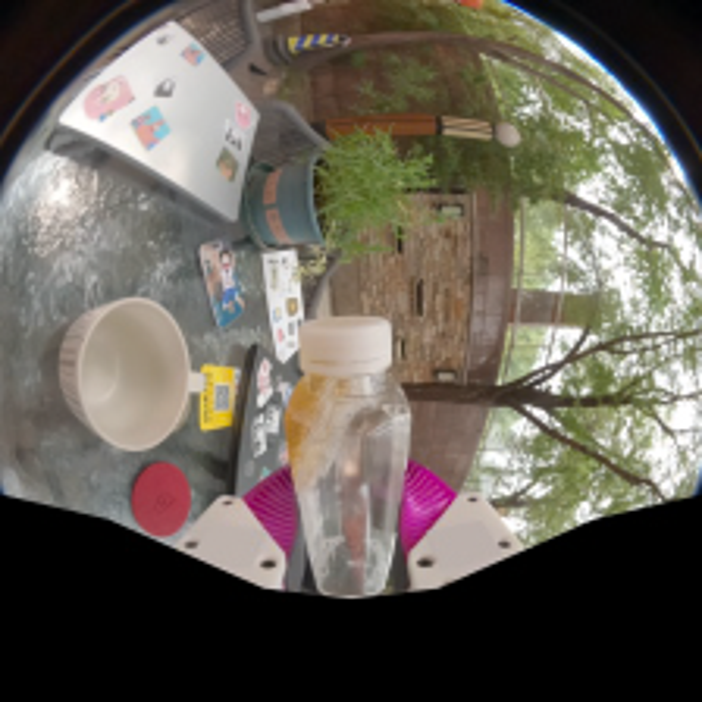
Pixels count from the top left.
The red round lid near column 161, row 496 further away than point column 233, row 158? nope
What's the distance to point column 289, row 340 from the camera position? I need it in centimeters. about 55.0 centimeters
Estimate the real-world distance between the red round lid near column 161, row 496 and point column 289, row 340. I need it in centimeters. about 39.6 centimeters
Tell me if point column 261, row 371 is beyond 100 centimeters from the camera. nope
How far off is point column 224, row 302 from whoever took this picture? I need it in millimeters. about 338 millimeters
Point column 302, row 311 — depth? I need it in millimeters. about 610 millimeters
